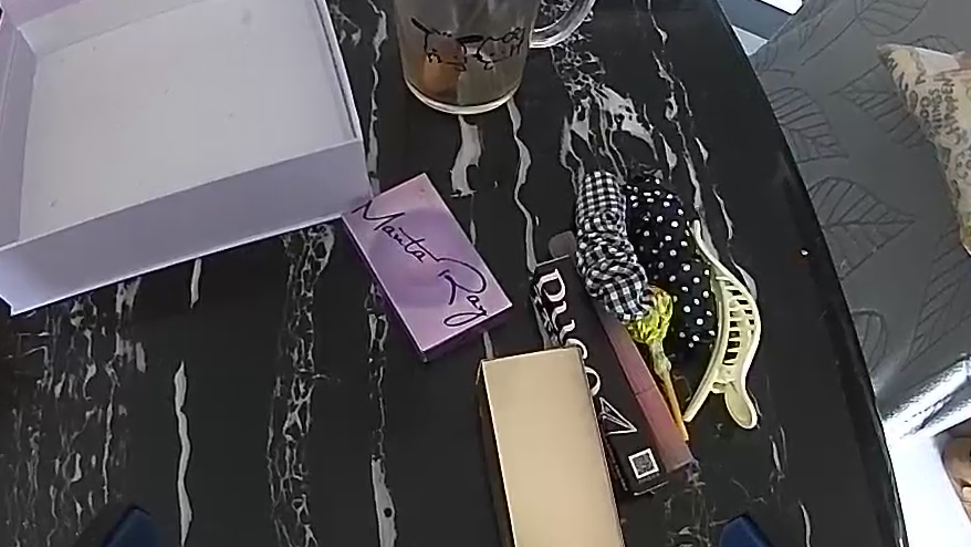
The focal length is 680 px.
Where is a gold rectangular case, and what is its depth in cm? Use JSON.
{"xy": [551, 470], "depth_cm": 27.0}
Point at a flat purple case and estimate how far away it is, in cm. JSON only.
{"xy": [428, 270], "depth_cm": 33.4}
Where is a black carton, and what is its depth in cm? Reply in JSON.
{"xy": [601, 369], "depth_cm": 30.1}
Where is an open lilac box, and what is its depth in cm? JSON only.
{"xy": [167, 116], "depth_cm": 39.7}
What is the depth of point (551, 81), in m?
0.408
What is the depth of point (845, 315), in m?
0.341
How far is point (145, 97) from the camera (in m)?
0.404
